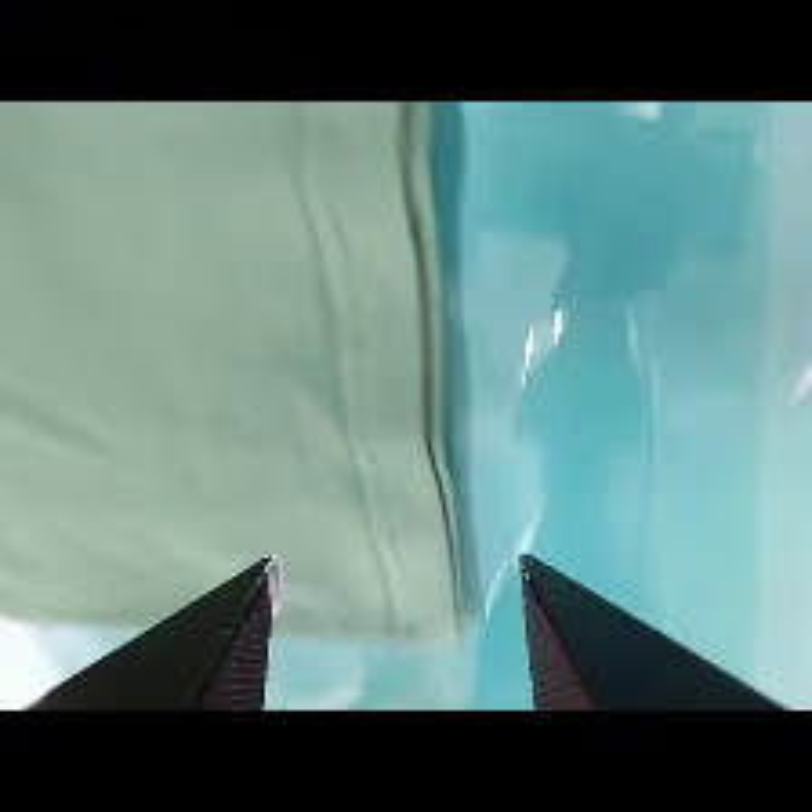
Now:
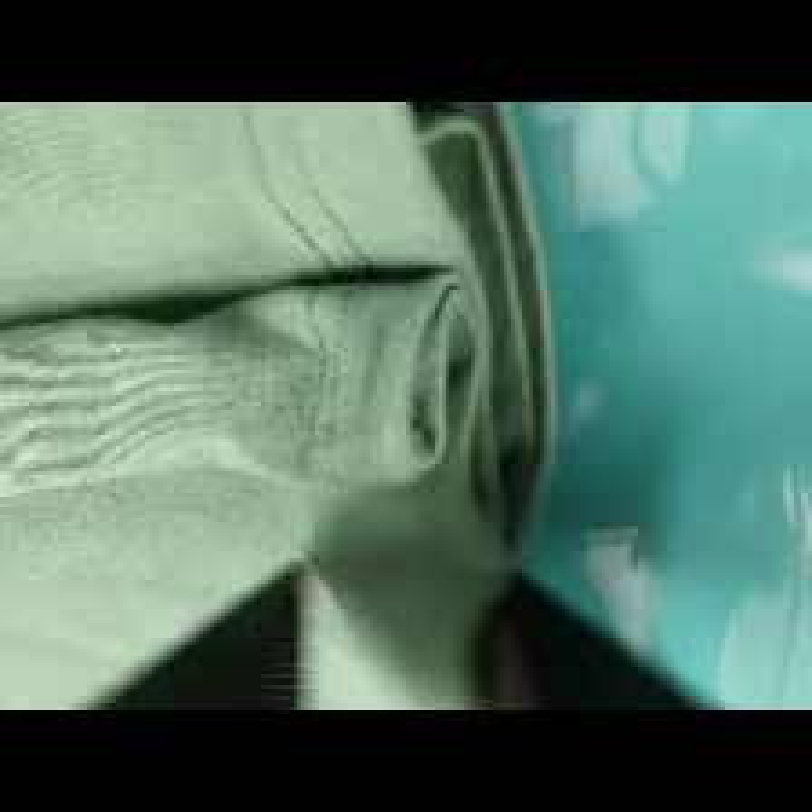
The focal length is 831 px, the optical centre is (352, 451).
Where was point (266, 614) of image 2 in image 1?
on the gripper
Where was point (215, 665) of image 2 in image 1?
on the gripper
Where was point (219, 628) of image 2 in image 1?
on the gripper
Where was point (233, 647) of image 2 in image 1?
on the gripper
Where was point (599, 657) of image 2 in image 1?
on the gripper
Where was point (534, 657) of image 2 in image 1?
on the gripper
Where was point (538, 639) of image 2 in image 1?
on the gripper
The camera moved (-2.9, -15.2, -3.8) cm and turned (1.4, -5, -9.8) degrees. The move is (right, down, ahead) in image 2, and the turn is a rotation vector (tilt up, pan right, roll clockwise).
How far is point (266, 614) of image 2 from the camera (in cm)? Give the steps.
Match in image 1: it moves with the camera, so can't triangulate
Estimated depth ≈ 16.3 cm
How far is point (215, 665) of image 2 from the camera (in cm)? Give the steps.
Match in image 1: it moves with the camera, so can't triangulate
Estimated depth ≈ 14.1 cm
